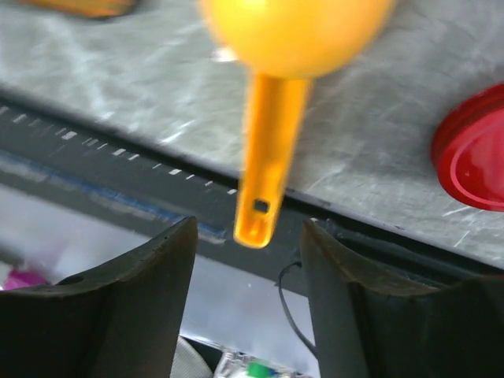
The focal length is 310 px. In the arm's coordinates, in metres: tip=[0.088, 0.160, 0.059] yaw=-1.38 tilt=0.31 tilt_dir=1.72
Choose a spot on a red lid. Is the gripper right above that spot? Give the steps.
Red lid: at (468, 142)
Going straight down, the gripper lands at: (265, 180)
Offset right in the picture ≈ 0.082 m
Offset up in the picture ≈ 0.043 m
Picture right, in the arm's axes = (cos(yaw), sin(yaw)) = (cos(-1.38), sin(-1.38)) = (0.190, -0.982)
Picture up, in the arm's axes = (-sin(yaw), cos(yaw)) = (0.982, 0.190)
Move = offset right × picture right + offset up × picture up = 0.082 × (0.190, -0.982) + 0.043 × (0.982, 0.190) = (0.058, -0.072) m
New position = tip + move = (0.088, 0.160) + (0.058, -0.072) = (0.146, 0.088) m
Length of the move = √(0.058² + (-0.072)²) = 0.092 m
Lined up (within 0.02 m)? 0.092 ≥ 0.02, so no
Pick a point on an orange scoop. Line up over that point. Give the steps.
Orange scoop: at (291, 42)
Going straight down, the gripper lands at: (265, 180)
Offset right in the picture ≈ 0.015 m
Offset up in the picture ≈ 0.089 m
Picture right, in the arm's axes = (cos(yaw), sin(yaw)) = (cos(-1.38), sin(-1.38)) = (0.190, -0.982)
Picture up, in the arm's axes = (-sin(yaw), cos(yaw)) = (0.982, 0.190)
Move = offset right × picture right + offset up × picture up = 0.015 × (0.190, -0.982) + 0.089 × (0.982, 0.190) = (0.090, 0.002) m
New position = tip + move = (0.088, 0.160) + (0.090, 0.002) = (0.178, 0.162) m
Length of the move = √(0.090² + 0.002²) = 0.090 m
Lined up already (within 0.02 m)? 0.090 ≥ 0.02, so no
